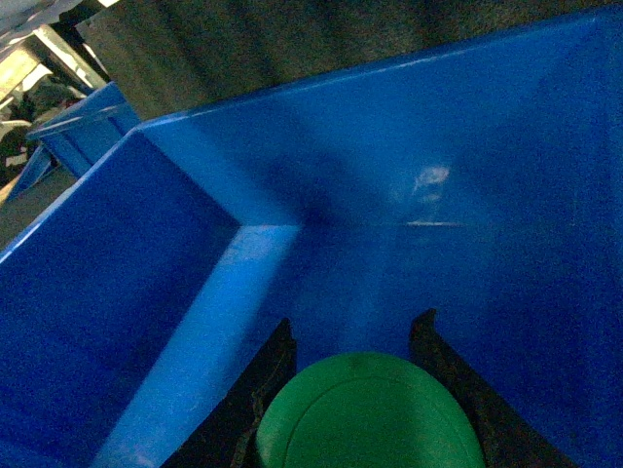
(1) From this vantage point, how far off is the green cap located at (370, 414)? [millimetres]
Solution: Roughly 68 millimetres
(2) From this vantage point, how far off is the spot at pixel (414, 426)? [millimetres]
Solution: Roughly 63 millimetres
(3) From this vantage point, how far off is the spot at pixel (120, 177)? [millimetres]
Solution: Roughly 432 millimetres
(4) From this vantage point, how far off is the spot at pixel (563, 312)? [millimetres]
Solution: Roughly 275 millimetres
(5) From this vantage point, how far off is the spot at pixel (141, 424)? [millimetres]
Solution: Roughly 377 millimetres
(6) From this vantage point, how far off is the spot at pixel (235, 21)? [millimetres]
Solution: Roughly 319 millimetres
